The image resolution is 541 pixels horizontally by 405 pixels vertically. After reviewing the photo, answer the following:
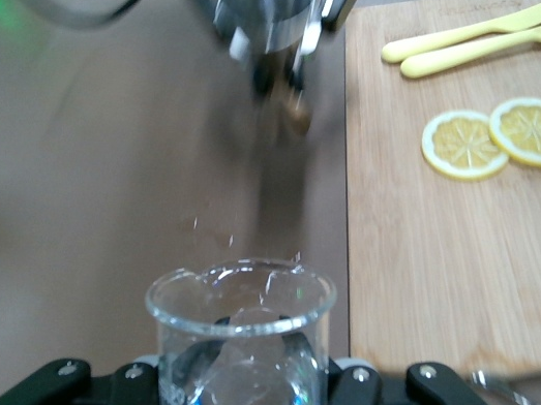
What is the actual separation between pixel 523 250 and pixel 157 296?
0.670 ft

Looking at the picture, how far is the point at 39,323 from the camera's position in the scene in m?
0.297

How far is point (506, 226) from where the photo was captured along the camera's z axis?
23.5cm

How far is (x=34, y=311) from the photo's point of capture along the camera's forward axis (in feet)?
0.998

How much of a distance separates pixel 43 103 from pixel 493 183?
45.5cm

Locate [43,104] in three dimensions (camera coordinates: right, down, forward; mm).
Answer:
(-252, -109, 449)

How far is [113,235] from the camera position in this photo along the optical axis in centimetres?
32.5

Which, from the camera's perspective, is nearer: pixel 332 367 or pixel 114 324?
pixel 332 367

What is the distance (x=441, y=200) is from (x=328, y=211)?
77mm

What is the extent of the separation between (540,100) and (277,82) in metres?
0.187

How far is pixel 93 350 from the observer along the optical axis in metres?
0.275

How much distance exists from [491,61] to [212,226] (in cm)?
25.5

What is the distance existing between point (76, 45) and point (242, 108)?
27.9 cm

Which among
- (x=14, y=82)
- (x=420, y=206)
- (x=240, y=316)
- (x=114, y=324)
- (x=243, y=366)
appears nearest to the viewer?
(x=243, y=366)

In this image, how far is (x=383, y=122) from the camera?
0.979ft

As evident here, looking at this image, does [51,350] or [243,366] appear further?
[51,350]

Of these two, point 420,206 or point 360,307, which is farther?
point 420,206

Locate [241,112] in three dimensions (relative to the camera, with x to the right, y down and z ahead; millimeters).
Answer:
(-26, -83, 367)

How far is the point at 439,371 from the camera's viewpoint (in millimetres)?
105

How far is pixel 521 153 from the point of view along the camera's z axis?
25.1cm

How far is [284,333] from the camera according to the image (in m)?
0.108

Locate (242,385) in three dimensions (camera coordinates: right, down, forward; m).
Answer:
(-0.007, 0.045, 0.100)

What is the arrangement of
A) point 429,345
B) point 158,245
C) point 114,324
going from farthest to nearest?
1. point 158,245
2. point 114,324
3. point 429,345
